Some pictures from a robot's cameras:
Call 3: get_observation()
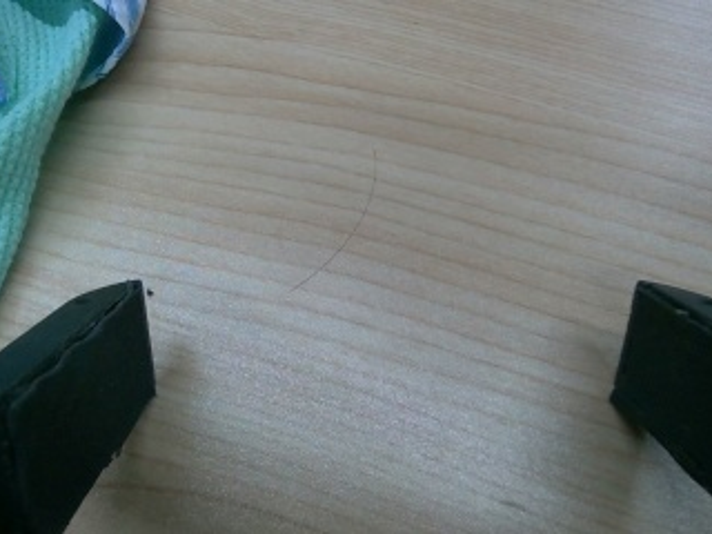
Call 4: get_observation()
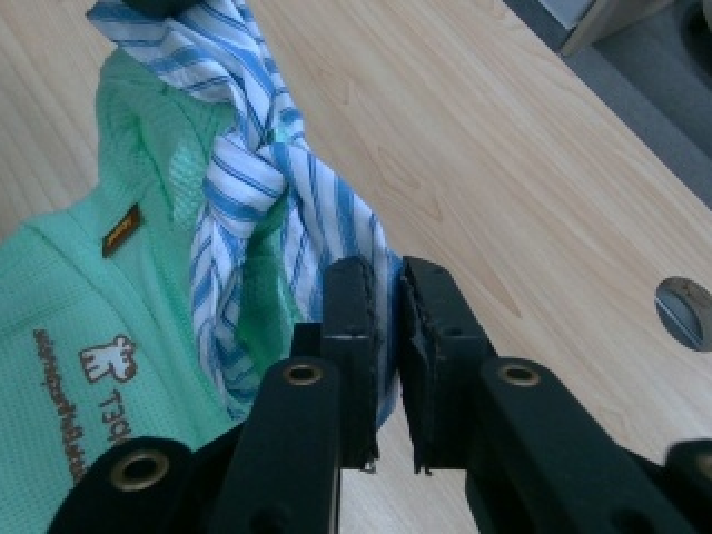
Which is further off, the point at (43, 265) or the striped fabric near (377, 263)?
The point at (43, 265)
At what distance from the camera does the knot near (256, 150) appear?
101 millimeters
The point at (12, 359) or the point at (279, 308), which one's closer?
The point at (279, 308)
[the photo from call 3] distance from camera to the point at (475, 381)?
96 millimeters
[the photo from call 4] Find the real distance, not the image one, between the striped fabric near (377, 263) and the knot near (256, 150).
36 millimeters
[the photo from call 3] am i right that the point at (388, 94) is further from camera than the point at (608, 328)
Yes
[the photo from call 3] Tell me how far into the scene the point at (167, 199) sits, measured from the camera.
114 millimeters
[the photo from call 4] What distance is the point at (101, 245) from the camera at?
225 millimeters
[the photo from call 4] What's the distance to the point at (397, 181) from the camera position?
294 millimeters
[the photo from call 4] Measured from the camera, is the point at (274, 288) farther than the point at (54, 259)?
No
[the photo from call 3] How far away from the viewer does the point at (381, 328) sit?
100 millimeters
